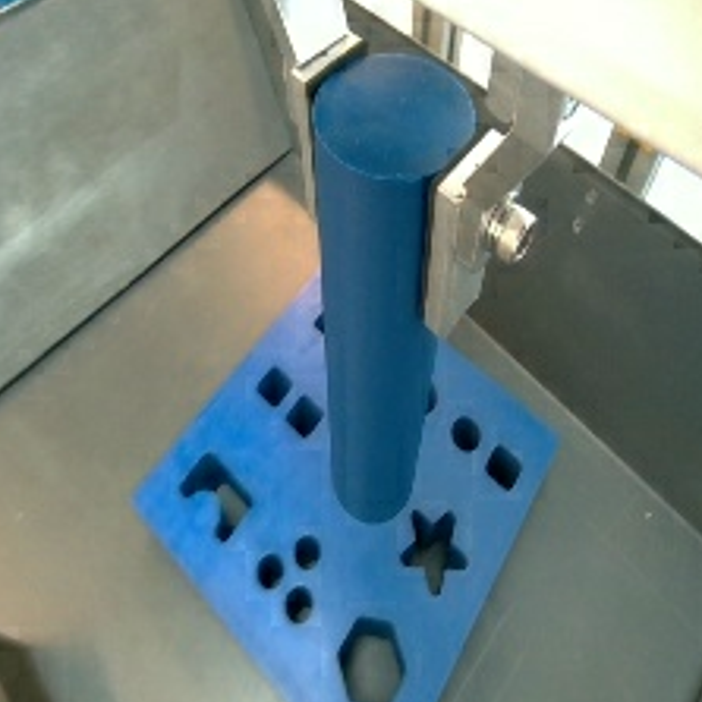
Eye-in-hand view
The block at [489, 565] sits 0.328 meters from the camera.
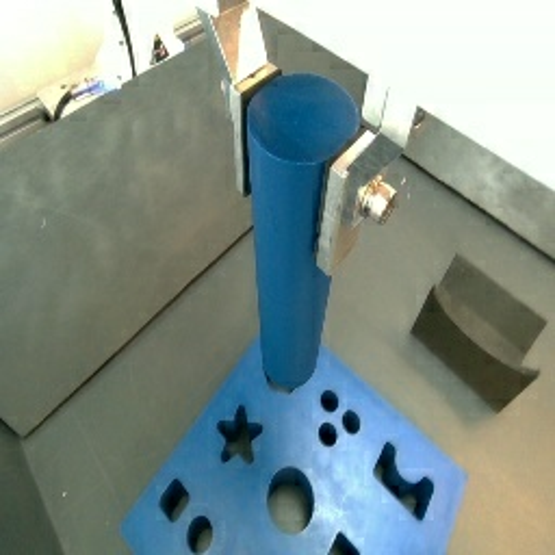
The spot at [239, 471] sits 0.314 meters from the camera.
